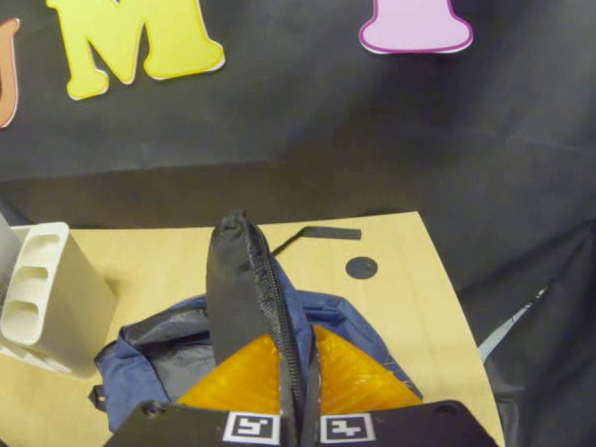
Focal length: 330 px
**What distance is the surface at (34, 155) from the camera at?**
604 millimeters

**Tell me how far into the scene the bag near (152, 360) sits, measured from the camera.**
401 millimeters

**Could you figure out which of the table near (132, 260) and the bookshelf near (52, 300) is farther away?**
The table

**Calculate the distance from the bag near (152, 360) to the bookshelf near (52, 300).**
176 millimeters

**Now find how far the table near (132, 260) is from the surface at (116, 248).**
82 millimeters

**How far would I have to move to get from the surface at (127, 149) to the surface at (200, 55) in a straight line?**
266 millimeters

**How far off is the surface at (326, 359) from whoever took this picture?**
113 millimeters

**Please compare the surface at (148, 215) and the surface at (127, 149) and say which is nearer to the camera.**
The surface at (127, 149)

